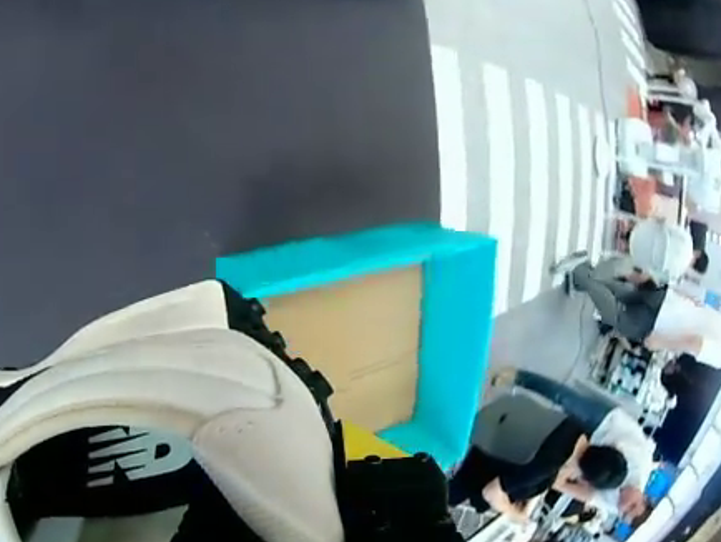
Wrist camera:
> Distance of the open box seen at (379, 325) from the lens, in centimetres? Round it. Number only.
51
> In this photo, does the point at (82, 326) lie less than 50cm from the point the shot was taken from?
Yes.
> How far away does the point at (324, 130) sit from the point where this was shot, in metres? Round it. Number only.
0.40
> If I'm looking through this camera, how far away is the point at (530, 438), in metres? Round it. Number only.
1.19
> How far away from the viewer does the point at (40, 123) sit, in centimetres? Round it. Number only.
22
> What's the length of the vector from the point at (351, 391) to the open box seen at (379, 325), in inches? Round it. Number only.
4
